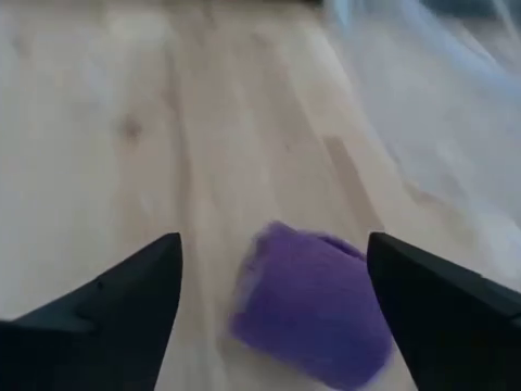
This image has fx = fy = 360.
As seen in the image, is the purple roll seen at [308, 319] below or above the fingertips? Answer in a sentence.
The purple roll seen at [308, 319] appears below the fingertips in the image.
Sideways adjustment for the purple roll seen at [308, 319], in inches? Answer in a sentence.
Centering the tool tip on the purple roll seen at [308, 319] calls for a sideways translation of 0.5 in right.
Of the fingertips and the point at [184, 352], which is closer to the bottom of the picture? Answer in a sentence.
The point at [184, 352] is nearer the bottom of the picture than the fingertips.
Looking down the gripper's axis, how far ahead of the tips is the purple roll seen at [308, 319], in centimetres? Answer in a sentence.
To be level with the purple roll seen at [308, 319], the gripper must still advance 0.9 cm.
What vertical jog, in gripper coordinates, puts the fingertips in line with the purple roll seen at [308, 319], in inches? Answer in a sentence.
In the tool frame, the vertical correction needed to align with the purple roll seen at [308, 319] is 1.3 in down.
